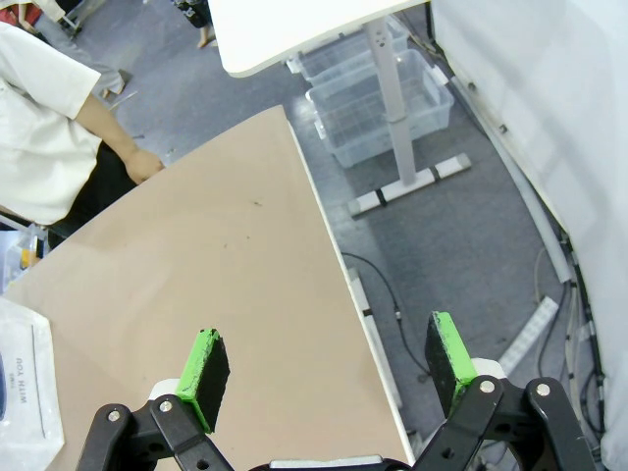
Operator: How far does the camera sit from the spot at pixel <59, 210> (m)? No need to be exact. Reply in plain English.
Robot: From the lens, the spot at pixel <59, 210> is about 0.65 meters away.
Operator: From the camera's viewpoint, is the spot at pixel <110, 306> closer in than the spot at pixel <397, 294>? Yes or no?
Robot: yes
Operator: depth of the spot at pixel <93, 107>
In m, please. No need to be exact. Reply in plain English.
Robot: Judging by eye, the spot at pixel <93, 107> is 0.62 meters from the camera.
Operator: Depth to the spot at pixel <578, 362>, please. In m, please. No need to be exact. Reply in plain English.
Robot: Judging by eye, the spot at pixel <578, 362> is 0.92 meters from the camera.
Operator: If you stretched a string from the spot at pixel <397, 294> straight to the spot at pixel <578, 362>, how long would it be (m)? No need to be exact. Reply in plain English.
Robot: The straight-line distance between the spot at pixel <397, 294> and the spot at pixel <578, 362> is 0.72 meters.
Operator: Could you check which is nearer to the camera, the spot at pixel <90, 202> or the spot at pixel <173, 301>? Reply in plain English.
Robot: Out of the spot at pixel <90, 202> and the spot at pixel <173, 301>, closest to the camera is the spot at pixel <173, 301>.
